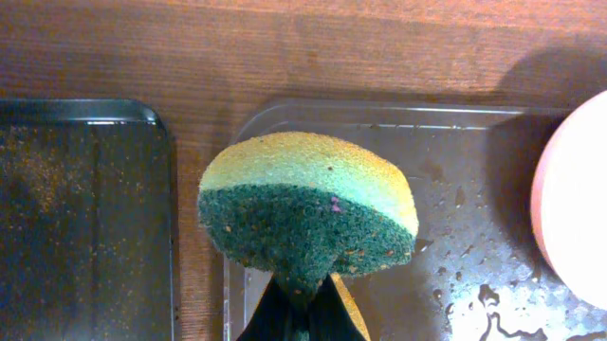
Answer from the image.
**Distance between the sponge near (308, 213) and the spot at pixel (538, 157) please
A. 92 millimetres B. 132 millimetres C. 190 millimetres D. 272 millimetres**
D. 272 millimetres

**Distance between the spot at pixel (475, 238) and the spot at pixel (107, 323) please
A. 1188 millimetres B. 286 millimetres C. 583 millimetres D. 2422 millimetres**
B. 286 millimetres

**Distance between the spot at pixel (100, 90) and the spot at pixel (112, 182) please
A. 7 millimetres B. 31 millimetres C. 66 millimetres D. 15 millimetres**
C. 66 millimetres

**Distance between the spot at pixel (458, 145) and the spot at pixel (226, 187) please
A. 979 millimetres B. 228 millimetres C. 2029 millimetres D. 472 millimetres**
B. 228 millimetres

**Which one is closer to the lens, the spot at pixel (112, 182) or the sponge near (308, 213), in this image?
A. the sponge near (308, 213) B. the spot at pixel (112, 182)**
A. the sponge near (308, 213)

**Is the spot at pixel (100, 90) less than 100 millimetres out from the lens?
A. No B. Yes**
A. No

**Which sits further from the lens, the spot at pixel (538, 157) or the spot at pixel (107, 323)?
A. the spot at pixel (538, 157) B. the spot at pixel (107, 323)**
A. the spot at pixel (538, 157)

